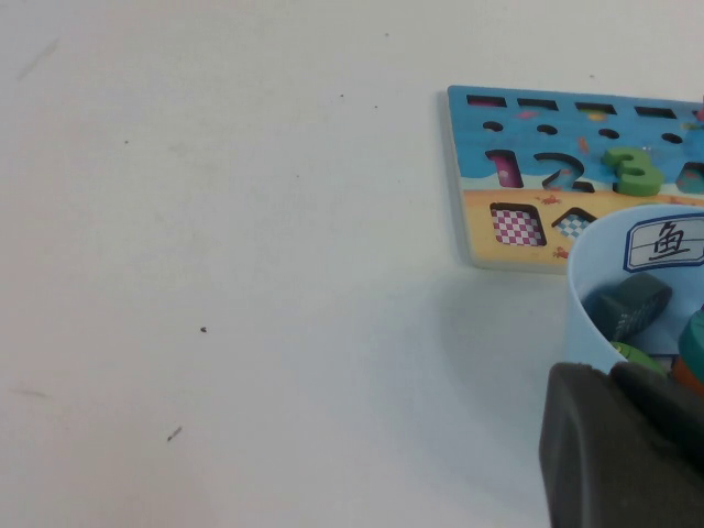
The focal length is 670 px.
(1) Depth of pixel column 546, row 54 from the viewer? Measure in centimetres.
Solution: It's roughly 55.4 centimetres from the lens.
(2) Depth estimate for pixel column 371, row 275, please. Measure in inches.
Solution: Looks like 13.8 inches.
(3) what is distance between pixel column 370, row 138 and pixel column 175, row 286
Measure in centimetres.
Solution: Estimated: 18.0 centimetres.
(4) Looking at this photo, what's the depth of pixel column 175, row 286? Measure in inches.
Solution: It's 13.2 inches away.
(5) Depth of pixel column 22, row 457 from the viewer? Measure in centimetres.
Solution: Roughly 26.1 centimetres from the viewpoint.
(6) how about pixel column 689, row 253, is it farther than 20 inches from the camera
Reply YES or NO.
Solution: NO
